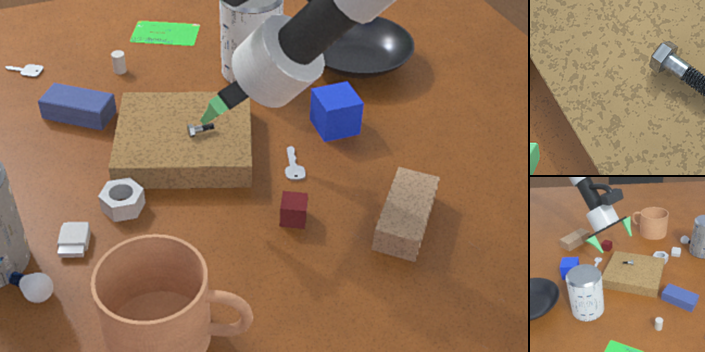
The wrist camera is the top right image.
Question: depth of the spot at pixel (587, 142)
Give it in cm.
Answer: 17.4 centimetres

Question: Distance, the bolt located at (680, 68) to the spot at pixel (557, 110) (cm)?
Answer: 8.0 centimetres

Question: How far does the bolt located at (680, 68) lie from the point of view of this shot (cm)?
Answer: 16.0 centimetres

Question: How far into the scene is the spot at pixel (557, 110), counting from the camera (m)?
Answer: 0.212 metres

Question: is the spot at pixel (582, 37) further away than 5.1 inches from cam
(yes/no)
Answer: yes

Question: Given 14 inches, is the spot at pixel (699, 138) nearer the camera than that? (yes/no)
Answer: yes

